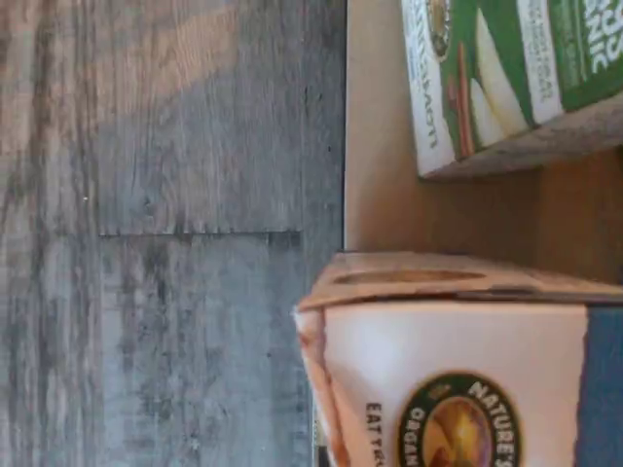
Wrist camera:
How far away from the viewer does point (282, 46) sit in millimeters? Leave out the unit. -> 382
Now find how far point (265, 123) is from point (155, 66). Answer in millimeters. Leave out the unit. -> 80
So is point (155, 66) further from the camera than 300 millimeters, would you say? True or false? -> true
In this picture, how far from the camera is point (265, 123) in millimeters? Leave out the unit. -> 382
